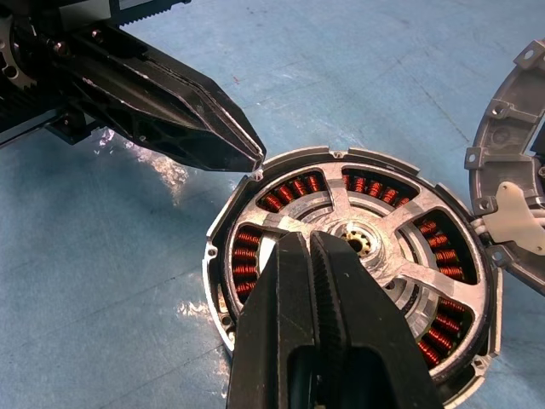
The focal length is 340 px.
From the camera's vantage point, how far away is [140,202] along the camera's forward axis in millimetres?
150

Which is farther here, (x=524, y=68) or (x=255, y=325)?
(x=524, y=68)

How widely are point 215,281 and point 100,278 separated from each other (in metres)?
0.058

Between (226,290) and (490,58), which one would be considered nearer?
(226,290)

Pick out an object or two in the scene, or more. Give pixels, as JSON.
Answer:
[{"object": "rotor", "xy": [358, 248]}]

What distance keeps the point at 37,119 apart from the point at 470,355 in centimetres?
15.5

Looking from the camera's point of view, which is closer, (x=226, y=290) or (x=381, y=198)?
(x=226, y=290)

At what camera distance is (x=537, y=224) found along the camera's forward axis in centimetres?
10.0

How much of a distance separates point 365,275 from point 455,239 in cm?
5.7

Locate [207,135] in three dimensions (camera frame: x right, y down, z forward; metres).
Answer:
(-0.018, -0.021, 0.101)

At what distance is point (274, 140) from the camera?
175 millimetres

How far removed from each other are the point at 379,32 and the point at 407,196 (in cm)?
16.6

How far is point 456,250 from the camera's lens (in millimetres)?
112

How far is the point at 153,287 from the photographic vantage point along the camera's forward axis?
13.0 cm

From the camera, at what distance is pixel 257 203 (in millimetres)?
119

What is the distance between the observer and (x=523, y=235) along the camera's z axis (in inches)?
4.04

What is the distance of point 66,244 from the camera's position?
13.8 centimetres

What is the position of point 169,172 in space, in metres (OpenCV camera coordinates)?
(-0.048, -0.016, 0.160)
